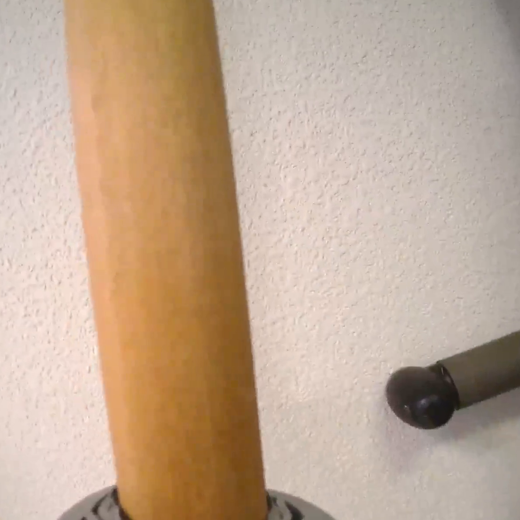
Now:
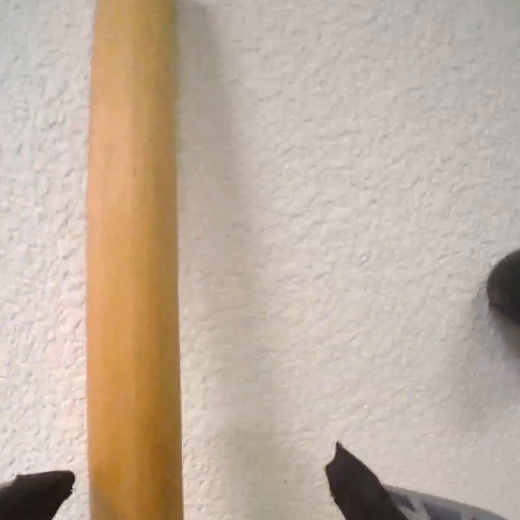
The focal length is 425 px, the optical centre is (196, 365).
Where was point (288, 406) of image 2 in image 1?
[278, 482]
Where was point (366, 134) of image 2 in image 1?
[289, 320]
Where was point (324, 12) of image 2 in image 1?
[247, 247]
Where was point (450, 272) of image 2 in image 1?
[361, 387]
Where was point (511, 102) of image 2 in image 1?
[388, 263]
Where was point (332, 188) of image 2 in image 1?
[275, 357]
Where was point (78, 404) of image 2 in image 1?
hidden
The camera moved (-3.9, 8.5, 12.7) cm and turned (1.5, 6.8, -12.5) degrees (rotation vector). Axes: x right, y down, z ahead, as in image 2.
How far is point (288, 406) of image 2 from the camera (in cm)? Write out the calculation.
In image 1: (278, 482)
Lens distortion: small
With the camera's turn undone = (278, 482) rotated by (-1.5, -6.8, 12.5) degrees = (199, 502)
Shift in y = 502 − 406 = 96 px
Pixels from centre = 502 − 365 = 137 px
Depth = (focal length × move down − pixels from centre × move ahead) ÷ shift = (425 × 8.5 − 137 × 12.7) ÷ 96 = (3612.5 − 1739.9) ÷ 96 = 1872.6 ÷ 96 = 19.5 cm
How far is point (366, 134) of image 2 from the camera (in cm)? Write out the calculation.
In image 1: (289, 320)
Lens distortion: too large to triangulate
Depth ≈ 17.0 cm
